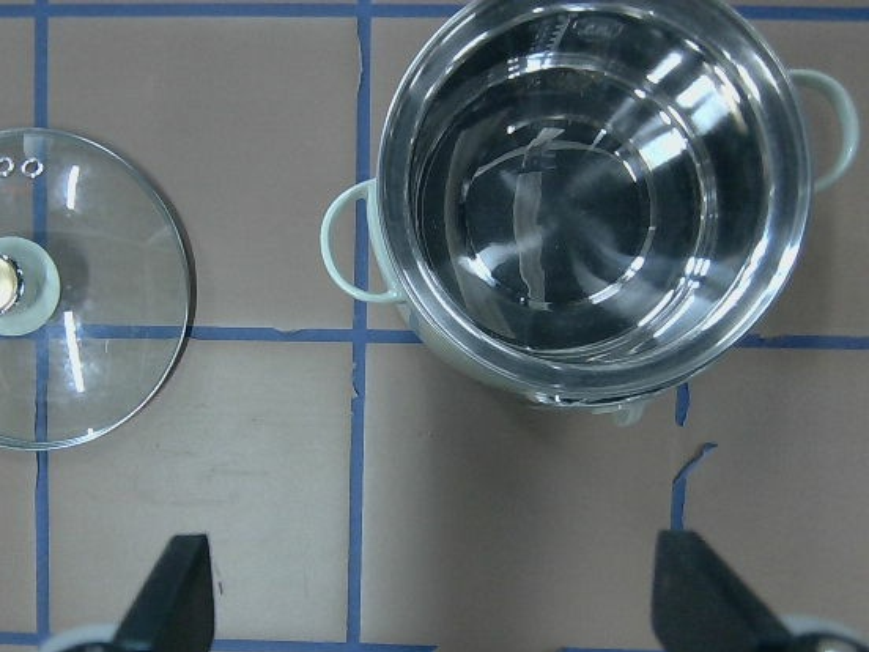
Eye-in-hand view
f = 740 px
finger alignment to the pot at pixel (591, 189) (mm) ... right by 123; up by 91
the pot at pixel (591, 189) forward separation from the fingertips along the gripper's axis (mm) ... 363
